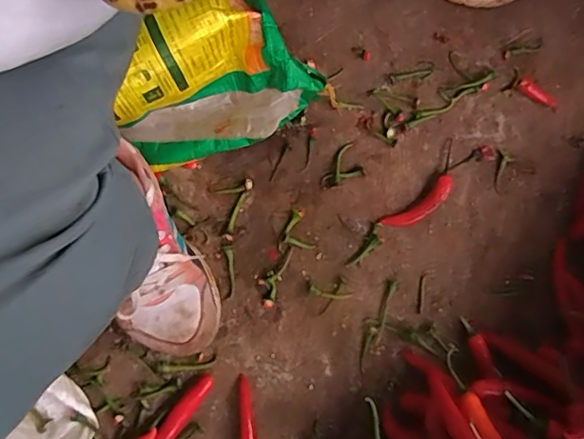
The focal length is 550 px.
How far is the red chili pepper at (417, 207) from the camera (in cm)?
57.5
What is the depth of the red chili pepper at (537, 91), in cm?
60.6
